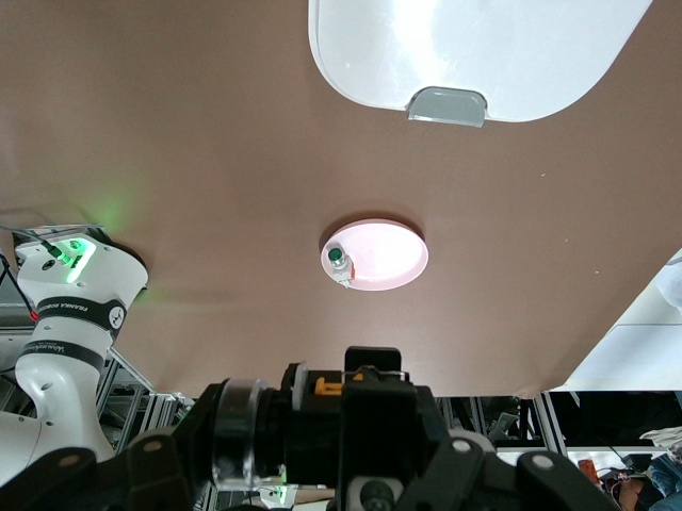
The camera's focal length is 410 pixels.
**Question:** In terms of depth, which comes first from the camera: the spot at column 139, row 494 or the spot at column 205, row 404?
**Answer:** The spot at column 139, row 494.

**Question:** How far back from the lens is the spot at column 617, row 247? A rough figure will do.
**Answer:** About 712 millimeters.

**Question:** Is the spot at column 504, row 373 nearer the camera than the spot at column 335, row 42, or is it the reverse?
**Answer:** The spot at column 335, row 42.

